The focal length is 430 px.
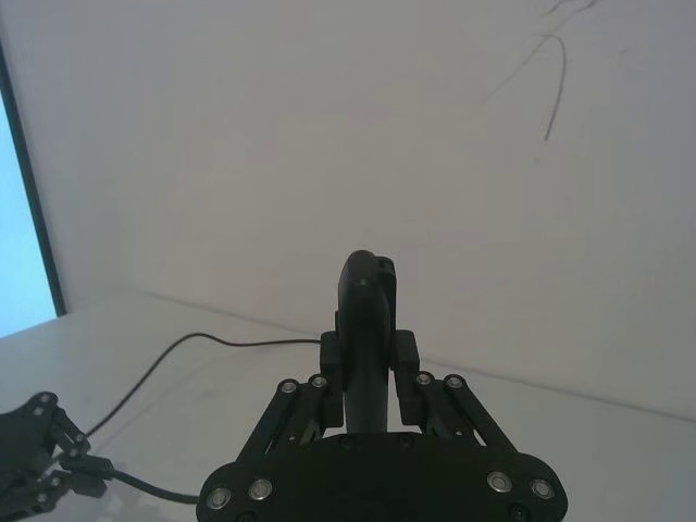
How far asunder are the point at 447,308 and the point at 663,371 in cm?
26.2

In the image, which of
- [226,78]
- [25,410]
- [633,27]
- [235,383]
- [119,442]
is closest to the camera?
[25,410]

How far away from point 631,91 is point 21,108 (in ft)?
3.623

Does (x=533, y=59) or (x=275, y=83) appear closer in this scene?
(x=533, y=59)

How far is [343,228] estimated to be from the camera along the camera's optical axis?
2.077 ft

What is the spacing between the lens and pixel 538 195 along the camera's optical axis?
501 mm

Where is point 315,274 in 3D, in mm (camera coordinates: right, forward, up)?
(-54, 680, -22)

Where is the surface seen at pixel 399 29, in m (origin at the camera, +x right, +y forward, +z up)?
(0.060, 0.516, 0.281)

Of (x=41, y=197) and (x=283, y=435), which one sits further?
(x=41, y=197)

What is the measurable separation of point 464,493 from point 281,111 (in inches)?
23.78

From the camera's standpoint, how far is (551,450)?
1.495 ft

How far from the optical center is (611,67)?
0.435m

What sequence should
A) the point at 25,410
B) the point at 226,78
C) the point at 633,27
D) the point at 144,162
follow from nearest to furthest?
the point at 25,410 < the point at 633,27 < the point at 226,78 < the point at 144,162

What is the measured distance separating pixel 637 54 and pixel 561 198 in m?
0.156

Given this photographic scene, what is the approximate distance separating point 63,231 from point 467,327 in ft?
3.028

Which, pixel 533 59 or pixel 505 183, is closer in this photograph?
pixel 533 59

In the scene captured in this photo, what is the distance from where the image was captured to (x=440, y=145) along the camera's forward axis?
53.3 centimetres

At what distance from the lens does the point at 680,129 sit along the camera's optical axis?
424mm

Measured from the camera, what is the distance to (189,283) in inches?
32.46

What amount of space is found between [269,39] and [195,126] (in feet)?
0.650

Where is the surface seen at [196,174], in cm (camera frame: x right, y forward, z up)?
(-26.4, 73.3, 14.9)

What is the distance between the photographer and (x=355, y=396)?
0.164 m

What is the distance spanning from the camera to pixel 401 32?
516 mm
